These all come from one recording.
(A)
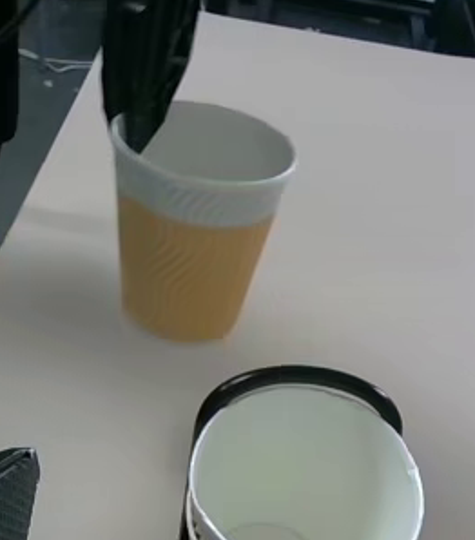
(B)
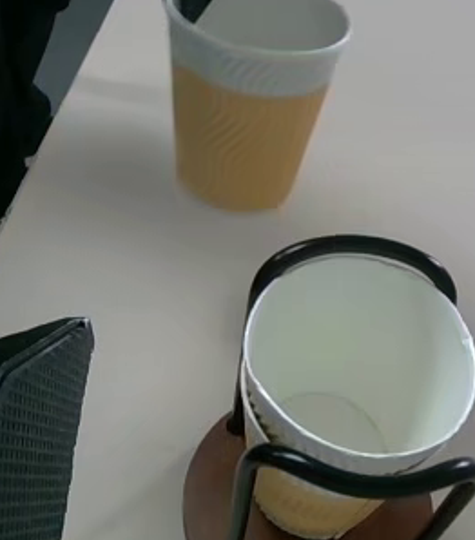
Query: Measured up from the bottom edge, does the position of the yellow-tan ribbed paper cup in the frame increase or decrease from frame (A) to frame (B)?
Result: increase
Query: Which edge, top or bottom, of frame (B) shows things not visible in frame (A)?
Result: bottom
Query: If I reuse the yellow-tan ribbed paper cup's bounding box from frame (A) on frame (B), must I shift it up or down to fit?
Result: up
